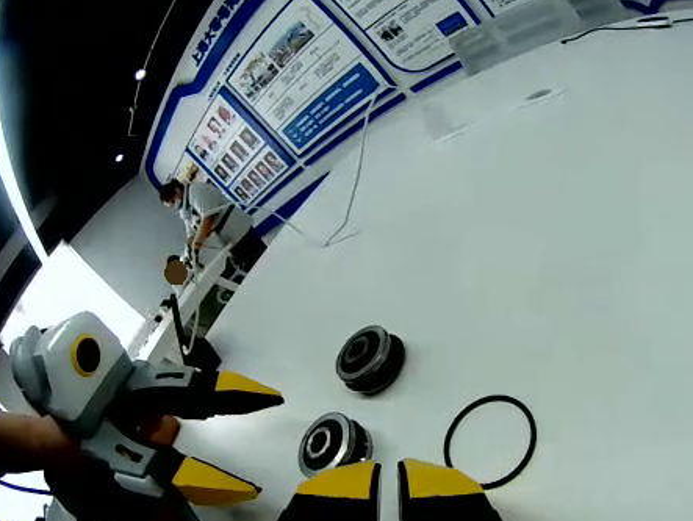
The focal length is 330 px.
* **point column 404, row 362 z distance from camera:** 191 mm
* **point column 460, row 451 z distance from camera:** 121 mm
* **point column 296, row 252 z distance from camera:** 584 mm
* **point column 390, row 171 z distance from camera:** 560 mm
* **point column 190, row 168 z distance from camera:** 3572 mm
